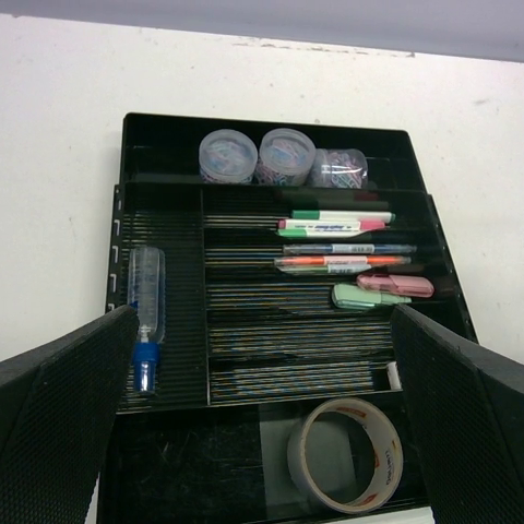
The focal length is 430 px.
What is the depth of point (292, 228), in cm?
45.4
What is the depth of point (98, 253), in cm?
41.4
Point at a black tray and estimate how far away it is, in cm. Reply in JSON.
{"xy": [245, 366], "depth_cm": 38.7}
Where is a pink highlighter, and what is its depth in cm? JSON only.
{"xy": [397, 284], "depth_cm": 43.7}
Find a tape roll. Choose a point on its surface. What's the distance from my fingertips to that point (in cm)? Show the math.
Where the fingertips would meet: at (258, 335), depth ≈ 14.8 cm
Tape roll: at (380, 430), depth ≈ 35.9 cm
Forward = object depth - fingertip depth = 35.9 - 14.8 = 21.1 cm
Right of the fingertips ≈ 9.2 cm
Down from the fingertips ≈ 11.6 cm
Total distance = √(forward² + right² + down²) = √(21.1² + 9.2² + 11.6²) = 25.8 cm
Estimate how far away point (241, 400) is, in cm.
37.3
